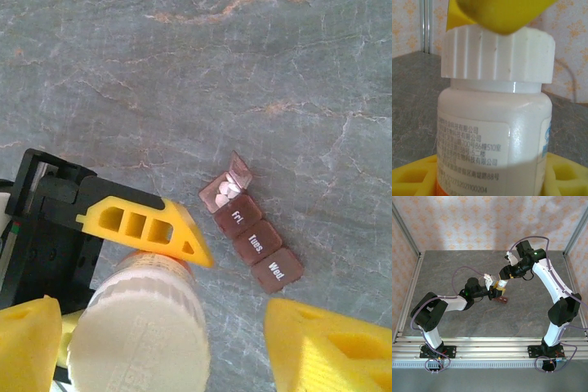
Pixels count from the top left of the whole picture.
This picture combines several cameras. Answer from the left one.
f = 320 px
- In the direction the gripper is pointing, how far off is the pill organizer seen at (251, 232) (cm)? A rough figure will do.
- approximately 17 centimetres
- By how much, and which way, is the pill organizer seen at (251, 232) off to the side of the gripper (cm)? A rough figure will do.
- right 8 centimetres
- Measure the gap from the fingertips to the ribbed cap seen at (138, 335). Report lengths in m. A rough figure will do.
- approximately 0.01 metres
